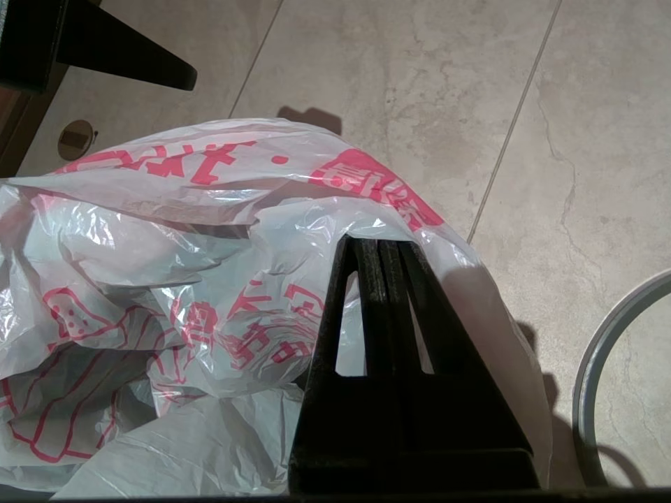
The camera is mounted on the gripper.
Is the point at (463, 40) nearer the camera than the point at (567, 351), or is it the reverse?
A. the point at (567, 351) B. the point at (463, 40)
A
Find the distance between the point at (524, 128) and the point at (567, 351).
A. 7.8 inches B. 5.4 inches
A
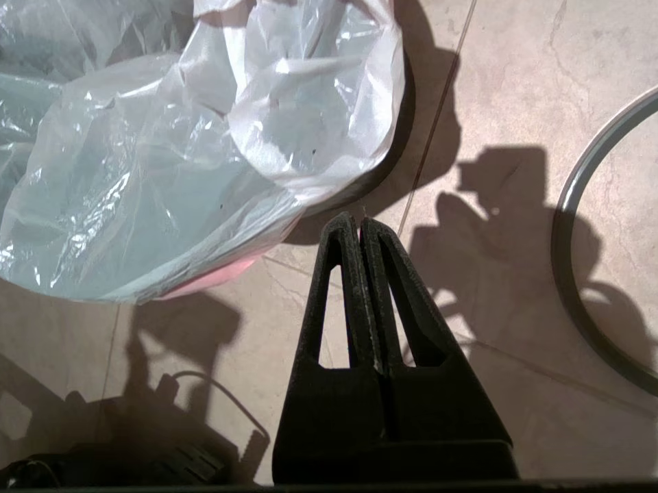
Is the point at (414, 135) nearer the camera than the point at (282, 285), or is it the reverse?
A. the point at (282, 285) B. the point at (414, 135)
B
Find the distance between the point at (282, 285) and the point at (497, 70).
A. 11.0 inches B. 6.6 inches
A
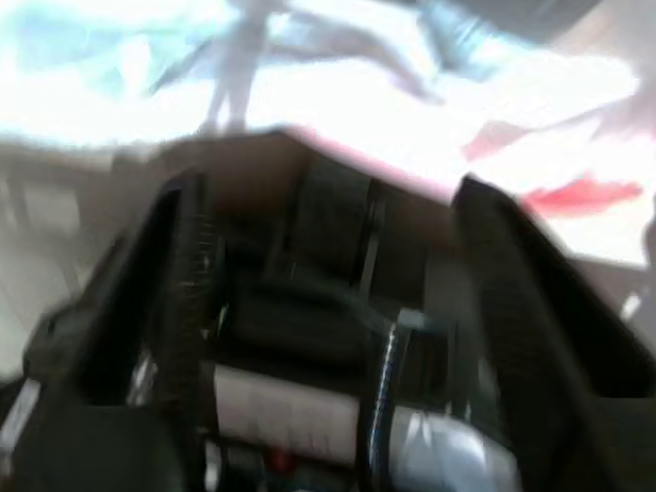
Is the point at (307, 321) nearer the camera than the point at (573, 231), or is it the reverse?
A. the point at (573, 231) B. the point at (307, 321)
B
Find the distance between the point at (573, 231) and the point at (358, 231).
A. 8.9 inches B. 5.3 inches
A
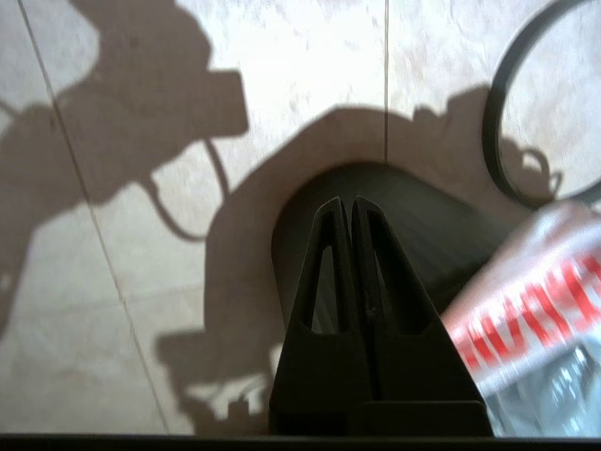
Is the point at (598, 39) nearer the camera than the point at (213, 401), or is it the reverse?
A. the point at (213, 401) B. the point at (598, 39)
B
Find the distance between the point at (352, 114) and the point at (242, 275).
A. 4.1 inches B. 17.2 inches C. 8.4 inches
C
